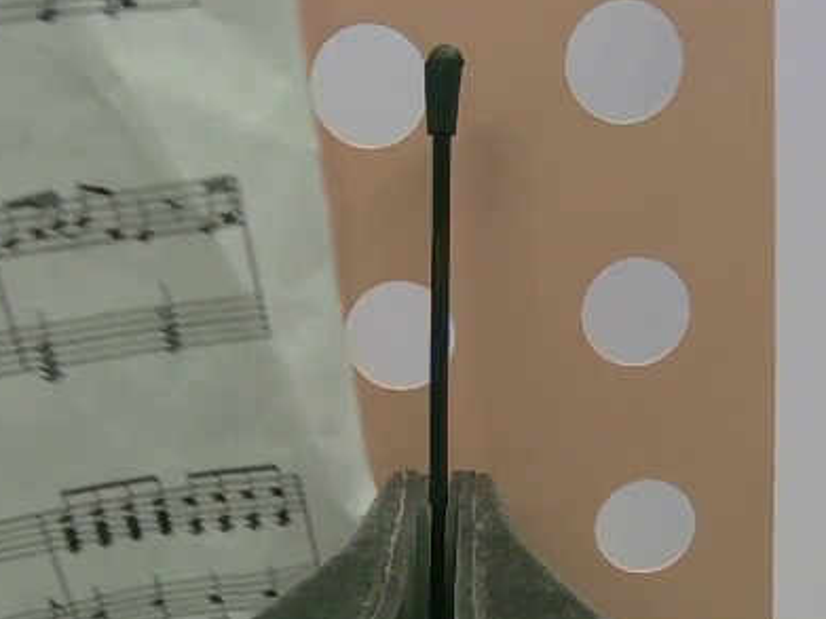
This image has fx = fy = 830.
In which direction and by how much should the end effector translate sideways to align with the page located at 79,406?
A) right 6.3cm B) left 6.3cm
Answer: B
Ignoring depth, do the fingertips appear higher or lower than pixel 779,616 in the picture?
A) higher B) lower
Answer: A
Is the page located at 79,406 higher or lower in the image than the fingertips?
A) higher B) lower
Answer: A
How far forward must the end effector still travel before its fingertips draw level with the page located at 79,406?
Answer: 0.7cm
